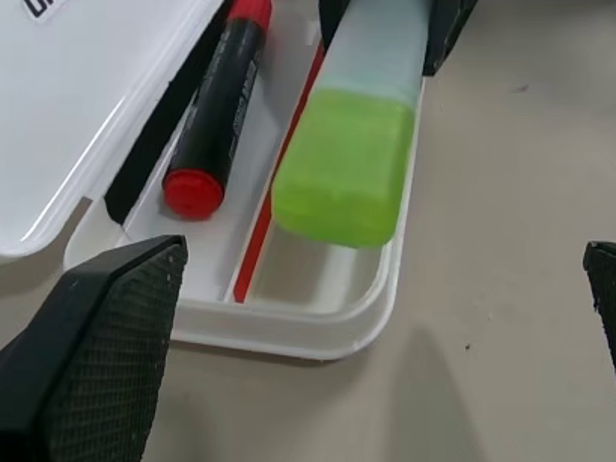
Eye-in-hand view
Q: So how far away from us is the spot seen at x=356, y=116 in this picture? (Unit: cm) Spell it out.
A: fourteen centimetres
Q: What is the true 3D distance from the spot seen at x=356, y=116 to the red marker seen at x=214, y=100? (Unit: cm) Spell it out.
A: eight centimetres
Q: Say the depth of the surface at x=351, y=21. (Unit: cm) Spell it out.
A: seventeen centimetres
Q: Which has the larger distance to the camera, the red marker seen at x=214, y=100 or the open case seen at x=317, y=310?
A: the red marker
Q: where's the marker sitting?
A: The marker is inside the white open case, to the left of the thin red strip.
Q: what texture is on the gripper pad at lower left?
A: fine grid of ridges
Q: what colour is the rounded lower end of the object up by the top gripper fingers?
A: It's bright lime green.
